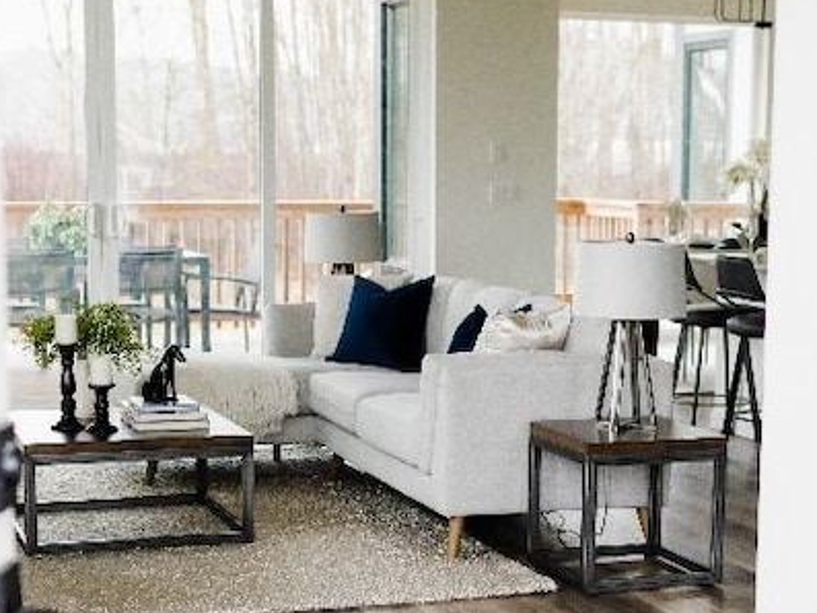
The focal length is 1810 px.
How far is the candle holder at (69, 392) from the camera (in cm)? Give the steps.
Endpoints: (69, 344), (69, 441)
Physical size ≈ 33.8 cm
Apparent size = 441 - 344 = 97 px
Depth = focal length * physical size / apparent size = 1810 * 33.8 / 97 = 630.7 cm
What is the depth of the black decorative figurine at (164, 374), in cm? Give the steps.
Endpoints: (172, 343), (161, 405)
Physical size ≈ 23.6 cm
Apparent size = sqrt((172 - 161)^2 + (405 - 343)^2) = 63 px
Depth = focal length * physical size / apparent size = 1810 * 23.6 / 63 = 678.0 cm
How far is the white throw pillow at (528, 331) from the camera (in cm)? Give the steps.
Endpoints: (482, 330), (571, 325)
Physical size ≈ 31.4 cm
Apparent size = sqrt((571 - 482)^2 + (330 - 325)^2) = 89 px
Depth = focal length * physical size / apparent size = 1810 * 31.4 / 89 = 638.6 cm
